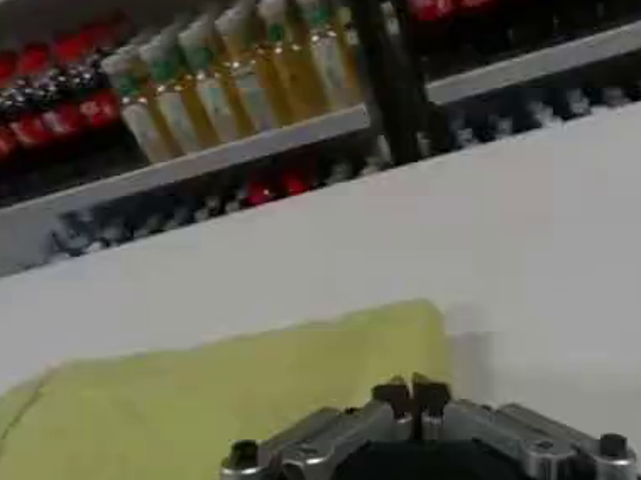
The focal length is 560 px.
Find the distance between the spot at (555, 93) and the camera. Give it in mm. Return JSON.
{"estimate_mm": 1063}

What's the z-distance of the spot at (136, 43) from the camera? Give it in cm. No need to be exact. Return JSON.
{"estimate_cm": 111}

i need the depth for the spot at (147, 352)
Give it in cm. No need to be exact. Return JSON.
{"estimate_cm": 37}

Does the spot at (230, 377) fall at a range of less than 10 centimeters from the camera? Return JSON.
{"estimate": false}

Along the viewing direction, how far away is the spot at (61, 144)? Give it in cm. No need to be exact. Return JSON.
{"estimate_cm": 111}

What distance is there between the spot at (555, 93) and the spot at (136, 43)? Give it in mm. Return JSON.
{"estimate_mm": 799}

